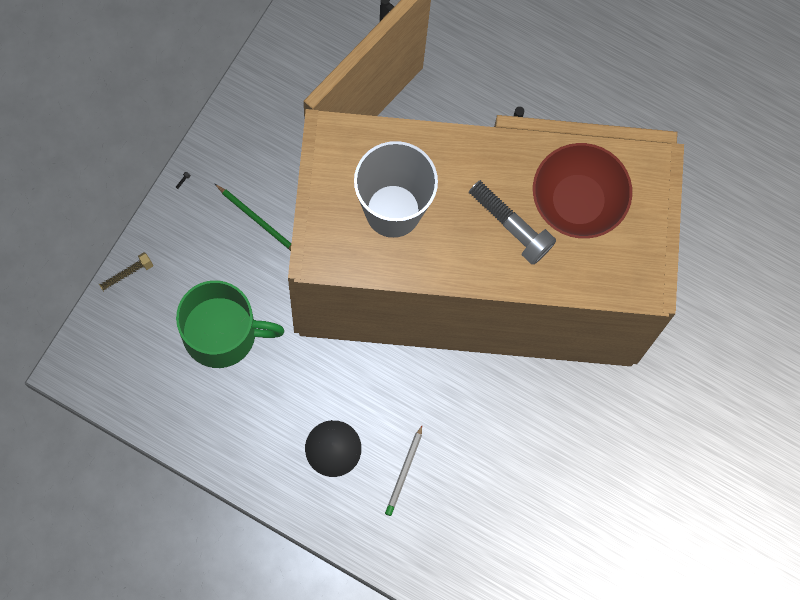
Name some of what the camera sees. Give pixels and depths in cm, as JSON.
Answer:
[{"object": "ball", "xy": [333, 448], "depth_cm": 209.4}, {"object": "pencil", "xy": [404, 472], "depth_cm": 214.9}]

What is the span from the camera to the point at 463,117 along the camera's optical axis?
226.8cm

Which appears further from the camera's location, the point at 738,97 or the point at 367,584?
the point at 738,97

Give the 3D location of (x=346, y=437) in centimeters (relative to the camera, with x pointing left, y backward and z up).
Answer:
(6.2, -210.2, -16.0)

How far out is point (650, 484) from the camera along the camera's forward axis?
2163mm

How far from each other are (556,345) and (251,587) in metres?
1.067

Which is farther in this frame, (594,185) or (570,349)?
(570,349)

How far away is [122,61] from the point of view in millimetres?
3221

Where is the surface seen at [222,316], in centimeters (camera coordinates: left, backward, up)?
(21.5, -219.2, -2.0)

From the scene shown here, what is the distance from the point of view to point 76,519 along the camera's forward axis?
3.021m

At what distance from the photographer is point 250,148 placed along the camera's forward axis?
2249mm

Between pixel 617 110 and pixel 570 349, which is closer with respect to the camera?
pixel 570 349

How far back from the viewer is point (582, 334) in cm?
205.9

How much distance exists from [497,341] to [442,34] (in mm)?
424

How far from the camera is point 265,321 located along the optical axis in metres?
2.127

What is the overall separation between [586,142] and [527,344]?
271 millimetres

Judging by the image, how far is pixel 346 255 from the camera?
1950 mm

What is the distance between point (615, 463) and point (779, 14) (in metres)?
0.623
